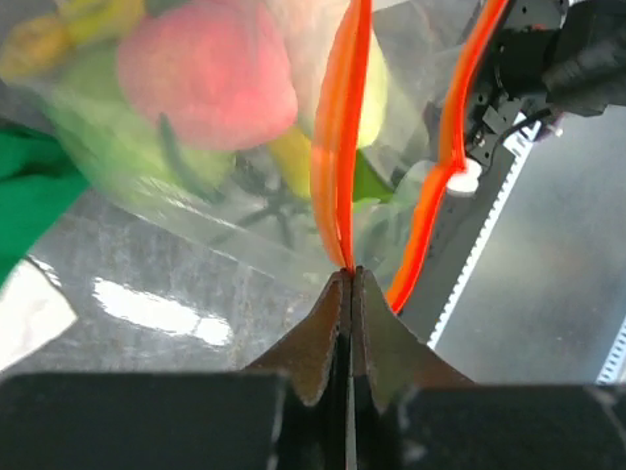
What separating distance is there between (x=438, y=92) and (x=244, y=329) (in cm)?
27.1

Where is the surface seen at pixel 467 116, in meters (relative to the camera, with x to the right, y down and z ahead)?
(0.145, -0.112, 0.473)

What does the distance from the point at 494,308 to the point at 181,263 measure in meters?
0.354

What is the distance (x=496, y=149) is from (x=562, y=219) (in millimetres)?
155

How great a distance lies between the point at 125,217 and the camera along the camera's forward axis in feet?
1.200

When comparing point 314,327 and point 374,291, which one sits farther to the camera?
point 374,291

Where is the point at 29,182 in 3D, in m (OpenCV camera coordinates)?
(-0.167, -0.031, 0.318)

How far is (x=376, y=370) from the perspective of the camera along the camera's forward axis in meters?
0.080

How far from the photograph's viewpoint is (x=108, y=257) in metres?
0.367

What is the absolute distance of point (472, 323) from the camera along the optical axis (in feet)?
1.821

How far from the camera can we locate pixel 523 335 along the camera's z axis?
23.72 inches

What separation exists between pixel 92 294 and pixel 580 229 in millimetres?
538

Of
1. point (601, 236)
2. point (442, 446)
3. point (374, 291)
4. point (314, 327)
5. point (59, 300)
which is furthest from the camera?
point (601, 236)

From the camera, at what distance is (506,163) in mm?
523

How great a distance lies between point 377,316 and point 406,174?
372mm

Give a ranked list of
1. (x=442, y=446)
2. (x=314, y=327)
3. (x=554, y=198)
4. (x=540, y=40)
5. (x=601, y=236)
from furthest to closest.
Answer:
(x=601, y=236) > (x=554, y=198) > (x=540, y=40) > (x=314, y=327) > (x=442, y=446)

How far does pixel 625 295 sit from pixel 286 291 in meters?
0.527

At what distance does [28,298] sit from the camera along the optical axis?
34.1 cm

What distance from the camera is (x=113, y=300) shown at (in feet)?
1.232

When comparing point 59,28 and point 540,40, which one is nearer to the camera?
point 59,28

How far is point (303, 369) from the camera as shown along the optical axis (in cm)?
8.2

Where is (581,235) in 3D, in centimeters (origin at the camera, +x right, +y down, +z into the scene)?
(33.2, 0.0, 61.3)
